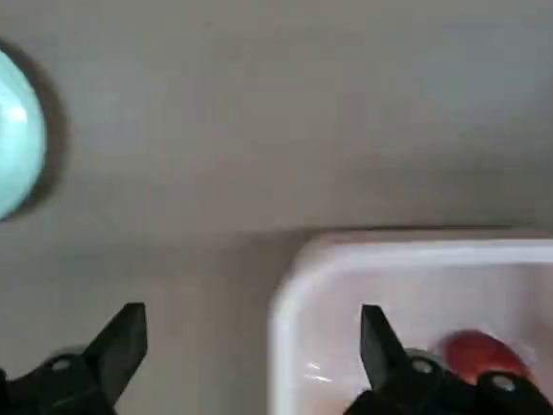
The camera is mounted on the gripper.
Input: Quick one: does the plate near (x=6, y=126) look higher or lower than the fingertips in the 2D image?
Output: higher
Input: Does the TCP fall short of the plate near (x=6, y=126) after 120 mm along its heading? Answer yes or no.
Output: yes
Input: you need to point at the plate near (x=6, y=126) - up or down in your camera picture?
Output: up
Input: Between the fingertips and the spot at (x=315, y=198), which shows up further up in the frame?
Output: the spot at (x=315, y=198)
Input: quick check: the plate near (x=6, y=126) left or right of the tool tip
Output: left
